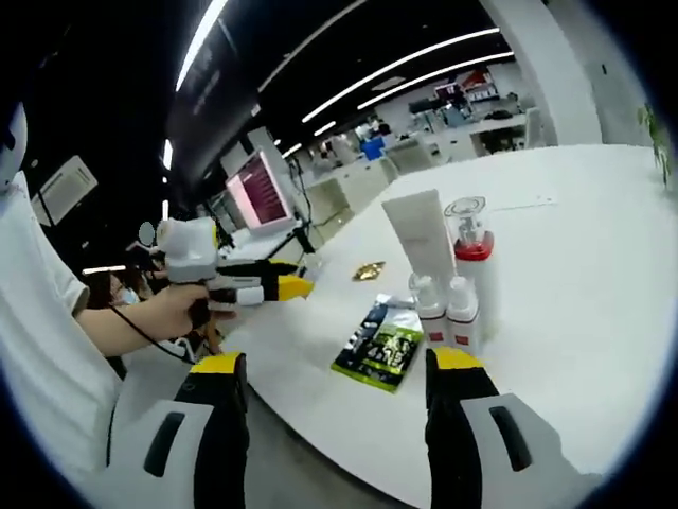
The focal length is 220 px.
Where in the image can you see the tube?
(418, 239)

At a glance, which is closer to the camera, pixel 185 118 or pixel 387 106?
pixel 185 118

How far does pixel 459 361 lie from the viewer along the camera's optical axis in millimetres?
85

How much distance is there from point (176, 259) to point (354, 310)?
1.014ft

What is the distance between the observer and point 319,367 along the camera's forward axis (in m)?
0.32

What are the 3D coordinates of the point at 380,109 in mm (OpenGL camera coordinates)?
(1220, 3904, -5019)

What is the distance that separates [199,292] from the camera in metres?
0.23

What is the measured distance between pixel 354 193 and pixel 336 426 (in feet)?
9.75

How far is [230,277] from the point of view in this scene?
0.26 meters

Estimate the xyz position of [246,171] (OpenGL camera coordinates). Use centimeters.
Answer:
(-28.9, 27.4, -65.4)

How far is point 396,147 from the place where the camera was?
190.2 centimetres

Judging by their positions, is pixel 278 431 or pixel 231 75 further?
pixel 231 75

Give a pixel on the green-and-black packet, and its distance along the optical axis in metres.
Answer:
(379, 345), 0.302 metres

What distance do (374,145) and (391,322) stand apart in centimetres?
277.4

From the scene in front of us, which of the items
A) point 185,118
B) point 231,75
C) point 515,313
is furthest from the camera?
point 185,118

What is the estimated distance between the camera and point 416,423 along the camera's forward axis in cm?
17.7

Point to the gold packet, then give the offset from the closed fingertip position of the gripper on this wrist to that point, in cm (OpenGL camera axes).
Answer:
[369,271], offset (6.5, 1.9, -37.1)

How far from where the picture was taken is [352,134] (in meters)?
4.93

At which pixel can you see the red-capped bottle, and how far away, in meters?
(473, 255), 0.178 meters

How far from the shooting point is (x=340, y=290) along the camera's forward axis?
1.618 feet

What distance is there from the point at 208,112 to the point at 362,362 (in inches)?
28.66
